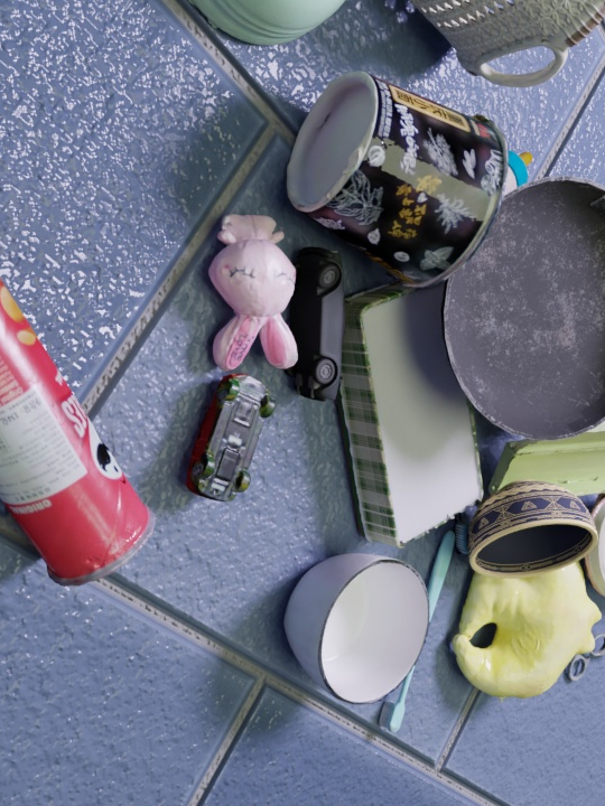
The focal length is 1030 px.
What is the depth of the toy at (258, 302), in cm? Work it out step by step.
Endpoints: (229, 214), (233, 370)
Physical span ≈ 10.8 cm
Span in pixels = √((233 - 229)² + (370 - 214)²) = 156 px
Depth = focal length · physical span / span in pixels = 1030 · 10.8 / 156 = 71.3 cm
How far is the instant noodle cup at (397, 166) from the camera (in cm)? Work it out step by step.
Endpoints: (299, 128), (490, 223)
Physical span ≈ 15.3 cm
Span in pixels = √((490 - 299)² + (223 - 128)²) = 213 px
Depth = focal length · physical span / span in pixels = 1030 · 15.3 / 213 = 74.0 cm
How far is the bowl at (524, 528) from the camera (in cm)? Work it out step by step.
Endpoints: (468, 528), (596, 528)
Physical span ≈ 11.2 cm
Span in pixels = 596 - 468 = 128 px
Depth = focal length · physical span / span in pixels = 1030 · 11.2 / 128 = 90.1 cm
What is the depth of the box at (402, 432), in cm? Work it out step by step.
Endpoints: (388, 285), (427, 533)
Physical span ≈ 20.4 cm
Span in pixels = √((427 - 388)² + (533 - 285)²) = 251 px
Depth = focal length · physical span / span in pixels = 1030 · 20.4 / 251 = 83.7 cm
